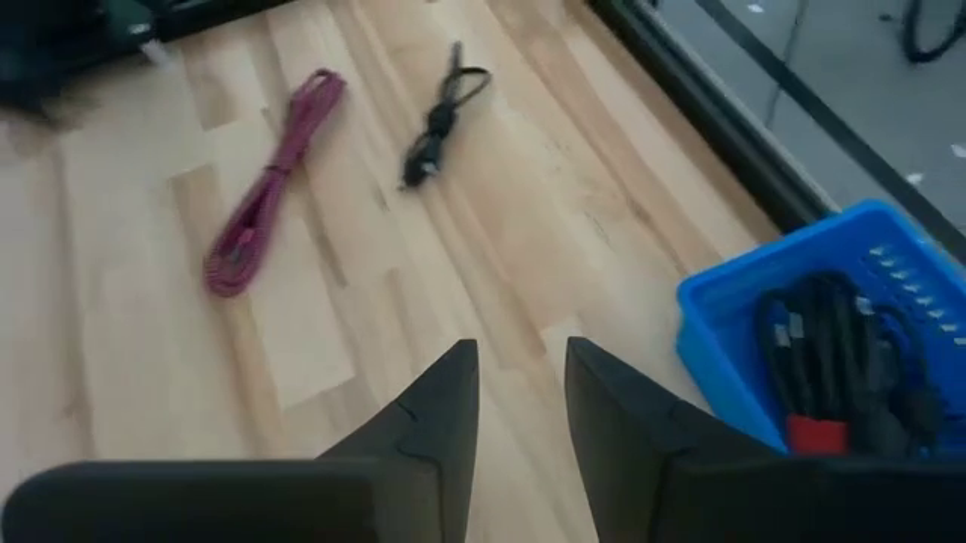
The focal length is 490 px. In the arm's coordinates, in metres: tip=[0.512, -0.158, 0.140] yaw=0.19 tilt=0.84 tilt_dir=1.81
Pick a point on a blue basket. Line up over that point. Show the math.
Blue basket: at (867, 243)
Spot straight below the gripper: (517, 447)
Offset right in the picture ~ 0.166 m
Offset up in the picture ~ 0.085 m
Picture right, in the arm's axes = (cos(yaw), sin(yaw)) = (cos(0.19), sin(0.19)) = (0.982, 0.189)
Picture up, in the arm's axes = (-sin(yaw), cos(yaw)) = (-0.189, 0.982)
Move = offset right * picture right + offset up * picture up = 0.166 * (0.982, 0.189) + 0.085 * (-0.189, 0.982) = (0.147, 0.115) m
Goal = tip + move = (0.512, -0.158) + (0.147, 0.115) = (0.659, -0.043) m
Length of the move = sqrt(0.147**2 + 0.115**2) = 0.187 m
Lined up to begin with (within 0.02 m)? 0.187 >= 0.02, so no
